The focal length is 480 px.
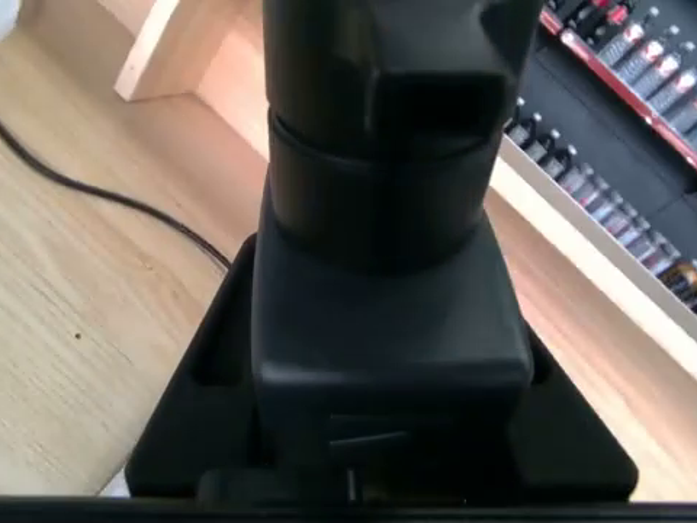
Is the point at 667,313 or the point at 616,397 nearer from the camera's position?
the point at 667,313

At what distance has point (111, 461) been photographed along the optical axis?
0.681 ft

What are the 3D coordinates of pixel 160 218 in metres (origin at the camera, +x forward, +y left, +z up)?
(0.329, 0.134, 0.030)

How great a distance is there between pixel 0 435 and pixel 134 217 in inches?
6.43

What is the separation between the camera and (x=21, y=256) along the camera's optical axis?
24.2 centimetres

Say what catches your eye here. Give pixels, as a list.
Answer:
- bottle (558,159)

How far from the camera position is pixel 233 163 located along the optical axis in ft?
1.439

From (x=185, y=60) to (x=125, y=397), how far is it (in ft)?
1.055

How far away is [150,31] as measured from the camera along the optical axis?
1.207ft

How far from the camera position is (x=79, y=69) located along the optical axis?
381 mm

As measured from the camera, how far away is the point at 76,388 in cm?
21.8

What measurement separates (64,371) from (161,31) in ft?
0.915

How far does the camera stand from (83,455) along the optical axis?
0.202 m

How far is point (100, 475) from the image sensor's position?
0.659ft

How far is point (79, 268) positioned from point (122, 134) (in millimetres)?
149

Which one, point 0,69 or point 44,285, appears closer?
point 44,285

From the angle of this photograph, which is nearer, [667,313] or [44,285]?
[44,285]

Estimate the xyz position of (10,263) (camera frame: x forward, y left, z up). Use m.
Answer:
(0.236, 0.176, -0.001)
